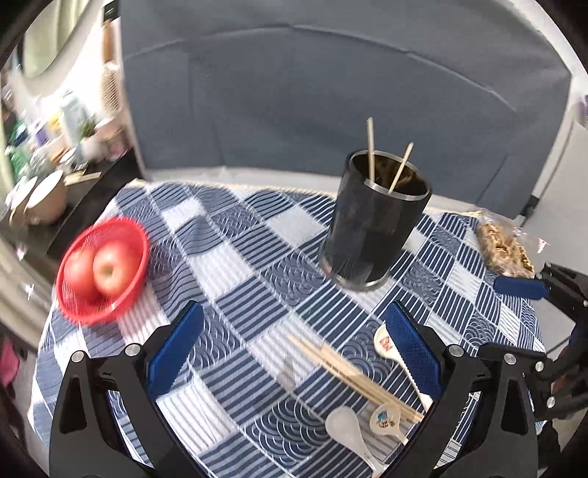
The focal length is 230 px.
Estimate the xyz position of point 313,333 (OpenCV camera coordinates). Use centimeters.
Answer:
(2.5, 11.6, 26.1)

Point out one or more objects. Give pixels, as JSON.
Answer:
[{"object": "red plastic mesh basket", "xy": [107, 268]}]

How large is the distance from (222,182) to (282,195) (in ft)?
0.529

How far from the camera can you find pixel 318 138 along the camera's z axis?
42.2cm

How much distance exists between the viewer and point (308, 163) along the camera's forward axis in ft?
1.531

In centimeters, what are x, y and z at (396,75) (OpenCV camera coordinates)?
(18.8, -29.7, 30.0)

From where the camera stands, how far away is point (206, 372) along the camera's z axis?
213 mm

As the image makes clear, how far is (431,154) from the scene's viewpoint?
0.411 metres

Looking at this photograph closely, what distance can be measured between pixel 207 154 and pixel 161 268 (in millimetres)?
286

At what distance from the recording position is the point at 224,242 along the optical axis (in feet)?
1.131

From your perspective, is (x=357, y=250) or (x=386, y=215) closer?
(x=386, y=215)

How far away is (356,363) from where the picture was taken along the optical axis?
23.6 cm

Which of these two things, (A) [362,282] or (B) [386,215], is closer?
(B) [386,215]

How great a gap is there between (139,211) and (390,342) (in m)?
0.481

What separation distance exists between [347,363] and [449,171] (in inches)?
18.94

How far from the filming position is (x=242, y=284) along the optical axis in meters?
0.298

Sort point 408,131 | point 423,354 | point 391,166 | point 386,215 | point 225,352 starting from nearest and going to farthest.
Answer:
point 423,354, point 386,215, point 225,352, point 391,166, point 408,131

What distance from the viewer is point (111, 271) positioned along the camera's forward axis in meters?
0.211
